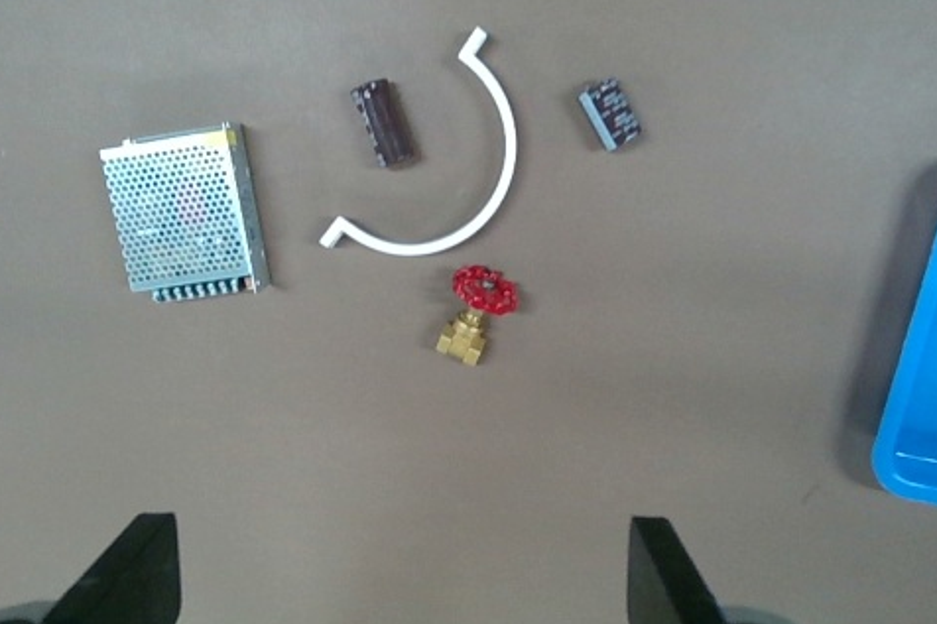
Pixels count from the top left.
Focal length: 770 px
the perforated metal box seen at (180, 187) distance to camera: 565 millimetres.
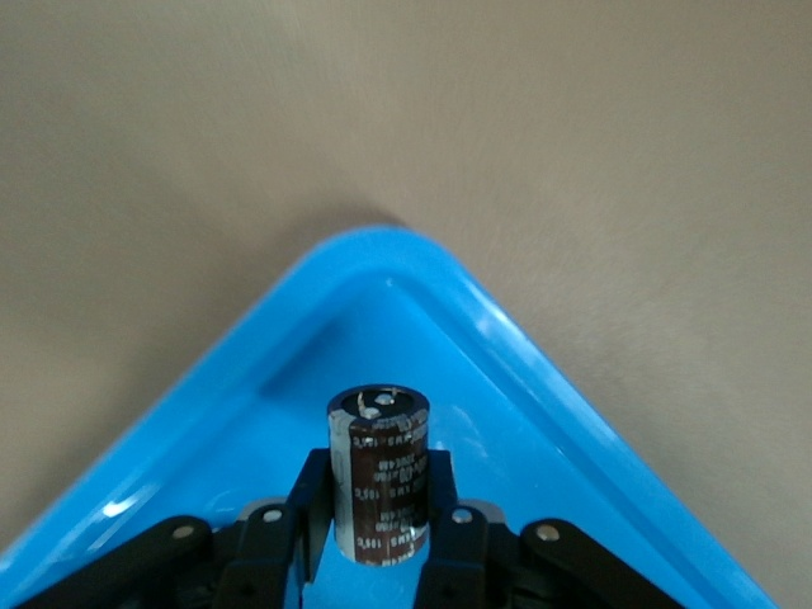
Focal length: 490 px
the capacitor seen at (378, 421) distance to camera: 132 millimetres.
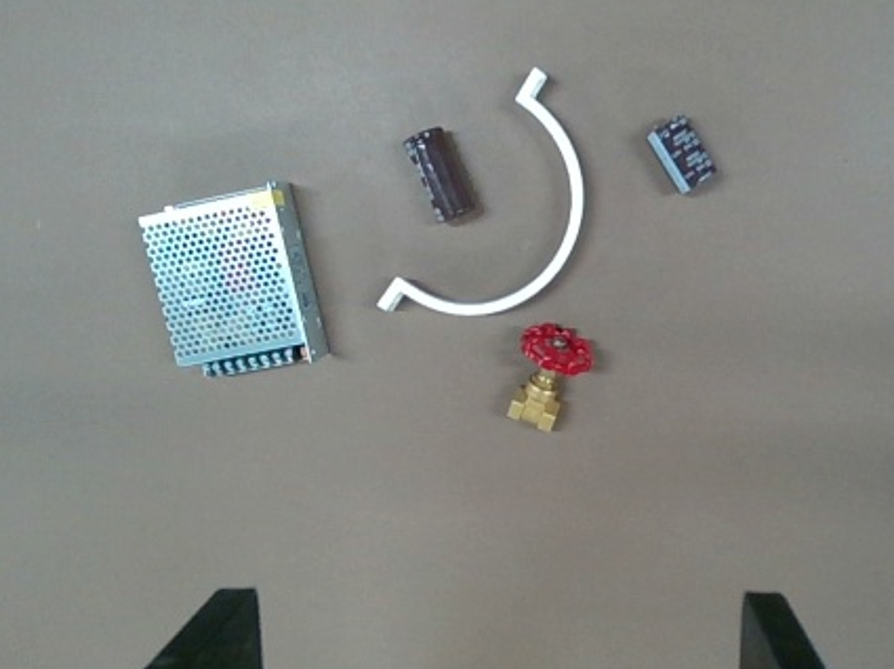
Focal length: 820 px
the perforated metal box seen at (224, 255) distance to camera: 563 millimetres.
